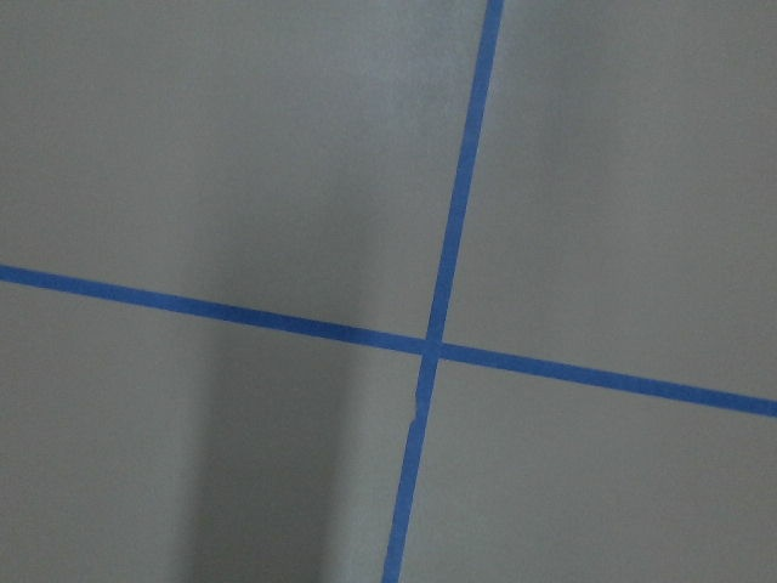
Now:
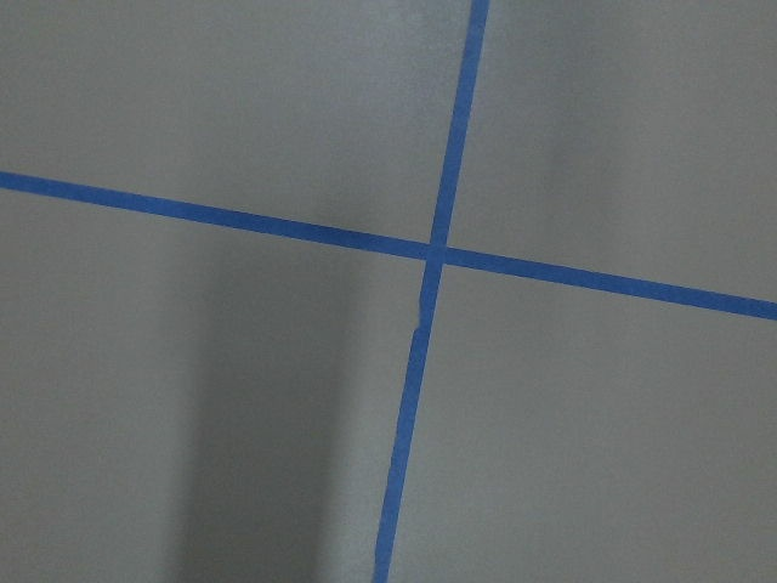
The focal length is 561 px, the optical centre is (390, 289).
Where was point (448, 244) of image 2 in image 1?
[444, 340]
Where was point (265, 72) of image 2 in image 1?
[268, 172]
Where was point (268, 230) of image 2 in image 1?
[271, 324]
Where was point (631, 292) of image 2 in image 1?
[620, 387]
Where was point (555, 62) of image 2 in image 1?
[547, 165]
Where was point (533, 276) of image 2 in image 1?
[525, 371]
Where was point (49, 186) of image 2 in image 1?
[60, 280]
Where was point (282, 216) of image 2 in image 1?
[284, 311]
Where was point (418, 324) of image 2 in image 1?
[414, 417]
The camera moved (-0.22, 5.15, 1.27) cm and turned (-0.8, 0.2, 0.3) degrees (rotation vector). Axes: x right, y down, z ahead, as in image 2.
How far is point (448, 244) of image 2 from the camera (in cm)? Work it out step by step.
In image 1: (444, 340)
Lens distortion: small
Corrected for the turn = (444, 340) rotated by (0.8, -0.2, -0.3) degrees = (442, 332)
Shift in y = 332 - 244 = 88 px
Pixels from centre = 332 - 289 = 43 px
Depth = (focal length × move down - pixels from centre × move ahead) / shift = (561 × 5.15 - 43 × 1.27) / 88 = (2889.15 - 54.61) / 88 = 2834.54 / 88 = 32.2 cm
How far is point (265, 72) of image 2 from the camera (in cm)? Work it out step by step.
In image 1: (268, 172)
Lens distortion: small
Corrected for the turn = (268, 172) rotated by (0.8, -0.2, -0.3) degrees = (265, 164)
Shift in y = 164 - 72 = 92 px
Pixels from centre = 164 - 289 = -125 px
Depth = (focal length × move down - pixels from centre × move ahead) / shift = (561 × 5.15 - (-125) × 1.27) / 92 = (2889.15 - (-158.75)) / 92 = 3047.9 / 92 = 33.1 cm
